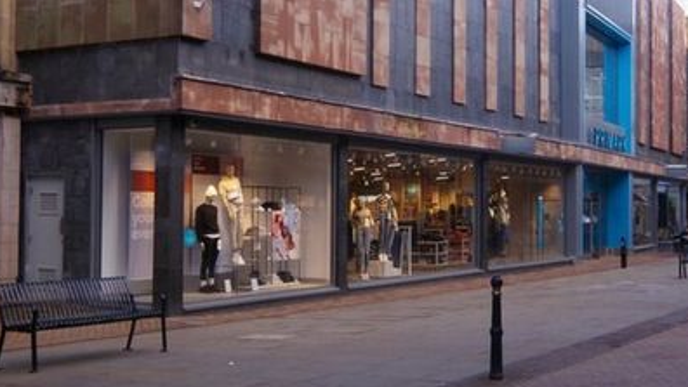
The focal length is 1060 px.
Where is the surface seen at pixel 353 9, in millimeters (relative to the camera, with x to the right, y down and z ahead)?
(195, -3621, 20836)

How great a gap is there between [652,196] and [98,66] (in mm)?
31215

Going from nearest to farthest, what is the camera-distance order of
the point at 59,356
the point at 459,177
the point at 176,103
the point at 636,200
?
the point at 59,356
the point at 176,103
the point at 459,177
the point at 636,200

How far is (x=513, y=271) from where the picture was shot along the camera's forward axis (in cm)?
2843

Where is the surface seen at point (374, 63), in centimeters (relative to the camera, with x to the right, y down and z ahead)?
(63, -268, 2175)

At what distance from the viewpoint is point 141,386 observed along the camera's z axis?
33.1ft

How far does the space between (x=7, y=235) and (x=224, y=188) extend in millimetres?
3747

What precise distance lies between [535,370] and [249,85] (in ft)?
28.3

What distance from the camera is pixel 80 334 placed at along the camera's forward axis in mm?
13996

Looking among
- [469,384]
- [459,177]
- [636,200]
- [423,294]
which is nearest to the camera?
[469,384]

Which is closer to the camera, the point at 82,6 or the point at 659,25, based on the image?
the point at 82,6

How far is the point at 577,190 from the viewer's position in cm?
3321

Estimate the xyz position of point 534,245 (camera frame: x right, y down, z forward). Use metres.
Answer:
(5.51, 1.51, 30.45)

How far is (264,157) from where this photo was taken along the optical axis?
19294 mm

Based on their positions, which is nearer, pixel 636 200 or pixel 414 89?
pixel 414 89

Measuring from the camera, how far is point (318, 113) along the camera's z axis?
1943cm

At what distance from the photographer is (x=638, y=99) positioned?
137 feet

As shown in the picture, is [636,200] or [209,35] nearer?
[209,35]

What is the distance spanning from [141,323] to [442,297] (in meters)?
7.17

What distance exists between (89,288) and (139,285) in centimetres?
601

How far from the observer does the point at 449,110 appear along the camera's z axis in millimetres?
25302

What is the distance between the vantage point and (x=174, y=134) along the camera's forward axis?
16836 mm

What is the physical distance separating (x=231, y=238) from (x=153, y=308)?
6143 mm
